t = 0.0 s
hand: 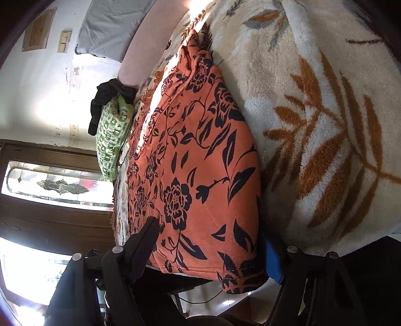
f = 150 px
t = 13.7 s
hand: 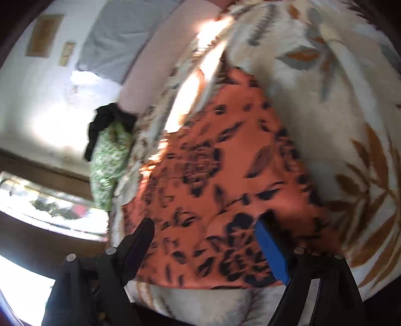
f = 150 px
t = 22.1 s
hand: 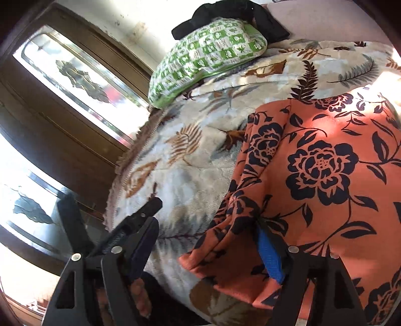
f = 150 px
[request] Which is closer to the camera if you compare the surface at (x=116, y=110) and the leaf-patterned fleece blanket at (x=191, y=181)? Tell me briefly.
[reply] The nearer one is the leaf-patterned fleece blanket at (x=191, y=181).
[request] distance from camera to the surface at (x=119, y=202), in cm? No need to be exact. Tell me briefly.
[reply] The camera is 44 cm from the surface at (x=119, y=202).
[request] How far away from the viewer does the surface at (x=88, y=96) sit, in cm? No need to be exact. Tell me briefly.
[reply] Its depth is about 67 cm.
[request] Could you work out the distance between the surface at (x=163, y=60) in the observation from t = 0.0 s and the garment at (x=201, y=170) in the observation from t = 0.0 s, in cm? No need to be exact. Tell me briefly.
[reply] About 57 cm, straight-line.
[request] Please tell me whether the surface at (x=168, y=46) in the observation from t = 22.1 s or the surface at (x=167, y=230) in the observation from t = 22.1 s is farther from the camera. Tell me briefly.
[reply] It's the surface at (x=168, y=46) in the observation from t = 22.1 s.
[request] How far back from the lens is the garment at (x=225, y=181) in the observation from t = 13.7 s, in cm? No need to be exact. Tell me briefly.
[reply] Its depth is about 15 cm.
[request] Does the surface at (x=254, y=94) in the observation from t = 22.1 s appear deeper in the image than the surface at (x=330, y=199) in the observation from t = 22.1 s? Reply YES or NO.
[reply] YES
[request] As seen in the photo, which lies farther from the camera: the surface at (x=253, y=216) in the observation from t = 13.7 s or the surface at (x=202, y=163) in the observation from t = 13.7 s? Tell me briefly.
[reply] The farther one is the surface at (x=202, y=163) in the observation from t = 13.7 s.
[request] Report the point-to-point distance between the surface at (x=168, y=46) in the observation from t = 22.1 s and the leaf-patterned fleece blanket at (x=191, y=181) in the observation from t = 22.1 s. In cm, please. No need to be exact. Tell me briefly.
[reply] About 107 cm.
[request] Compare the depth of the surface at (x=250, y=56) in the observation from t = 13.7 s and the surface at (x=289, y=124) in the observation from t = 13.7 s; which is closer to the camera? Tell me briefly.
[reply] I'd say the surface at (x=289, y=124) in the observation from t = 13.7 s.
